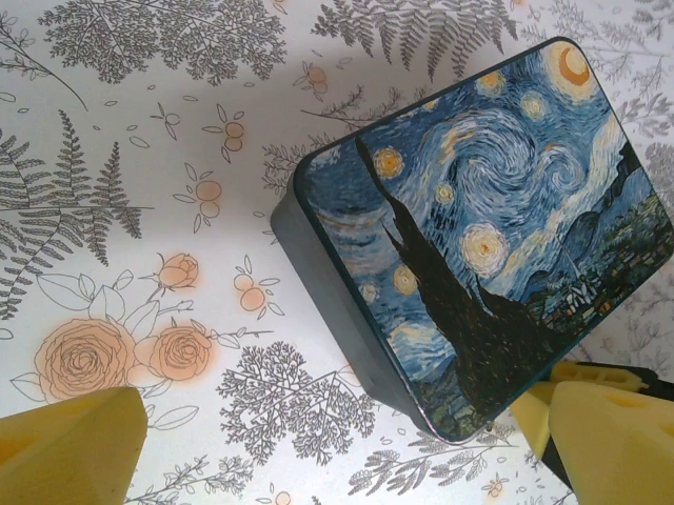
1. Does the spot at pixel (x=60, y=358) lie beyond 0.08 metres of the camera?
Yes.
